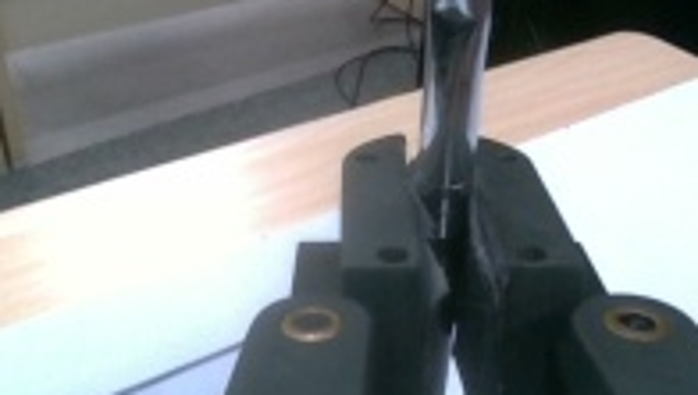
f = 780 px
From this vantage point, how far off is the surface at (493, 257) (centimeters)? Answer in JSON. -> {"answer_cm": 8.0}
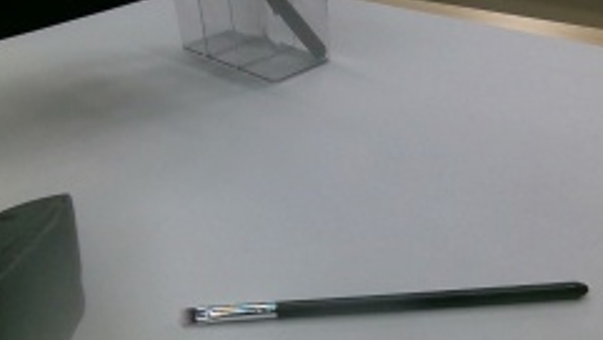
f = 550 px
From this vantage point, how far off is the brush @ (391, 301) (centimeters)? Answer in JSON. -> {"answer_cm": 20.3}
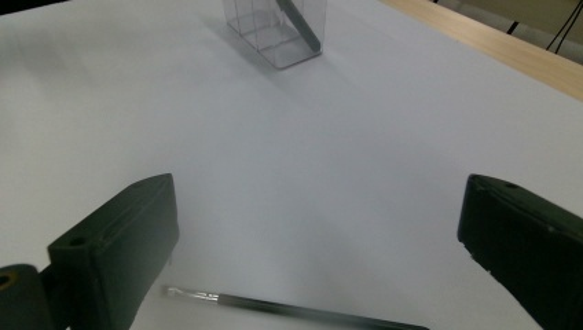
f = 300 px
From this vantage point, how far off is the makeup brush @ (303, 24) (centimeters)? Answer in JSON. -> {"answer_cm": 28.1}
